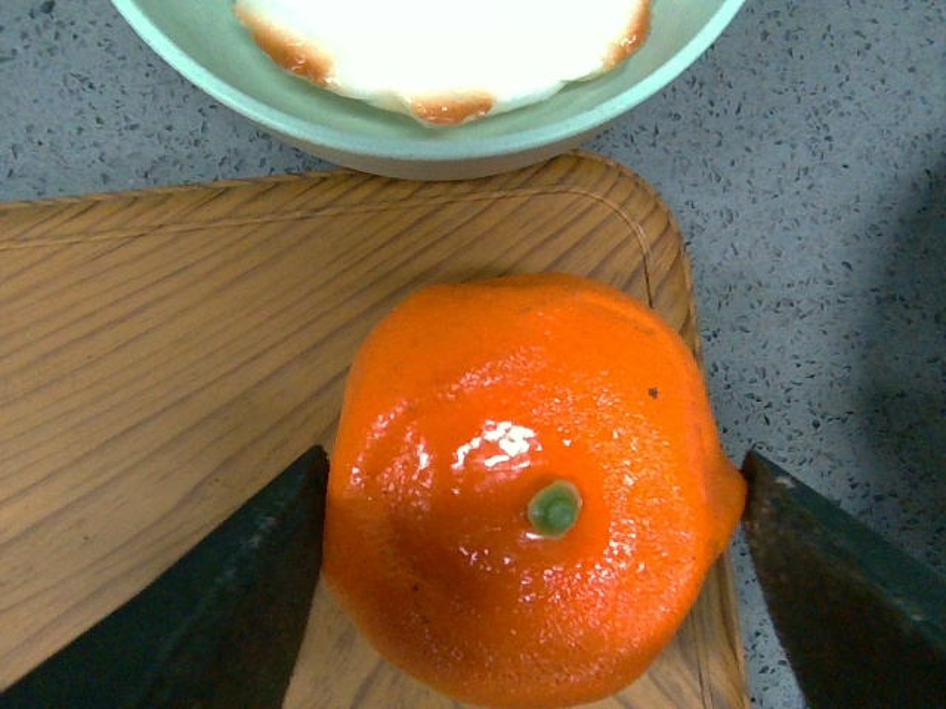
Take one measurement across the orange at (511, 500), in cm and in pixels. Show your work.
Physical span ≈ 6.6 cm
Opposite edges: (412, 675), (628, 296)
Span in pixels = √((628 − 412)² + (675 − 296)²) = 436 px
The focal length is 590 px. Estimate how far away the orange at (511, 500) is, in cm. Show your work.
Distance from the camera = focal length × physical span ÷ span in pixels = 590 × 6.6 ÷ 436 = 8.9 cm
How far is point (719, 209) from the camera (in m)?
0.16
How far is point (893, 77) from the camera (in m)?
0.17
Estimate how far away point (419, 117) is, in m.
0.13
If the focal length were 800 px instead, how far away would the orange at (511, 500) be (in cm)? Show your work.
Distance from the camera = focal length × physical span ÷ span in pixels = 800 × 6.6 ÷ 436 = 12.1 cm
